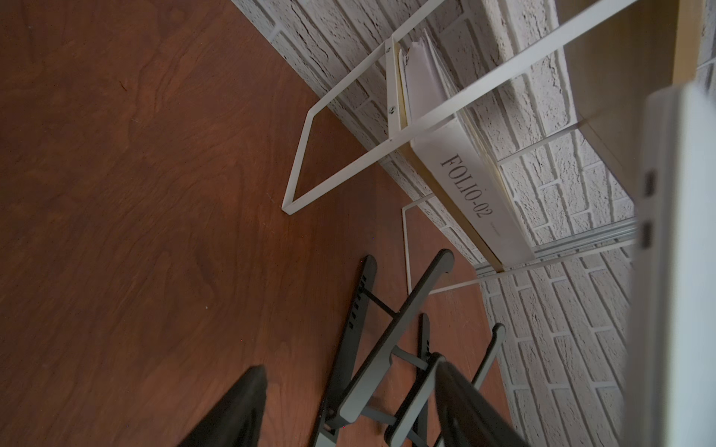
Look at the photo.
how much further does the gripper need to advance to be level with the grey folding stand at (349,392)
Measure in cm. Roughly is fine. 9 cm more.
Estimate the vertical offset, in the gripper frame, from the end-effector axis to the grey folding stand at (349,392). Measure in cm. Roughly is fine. It's 15 cm down in the gripper's frame.
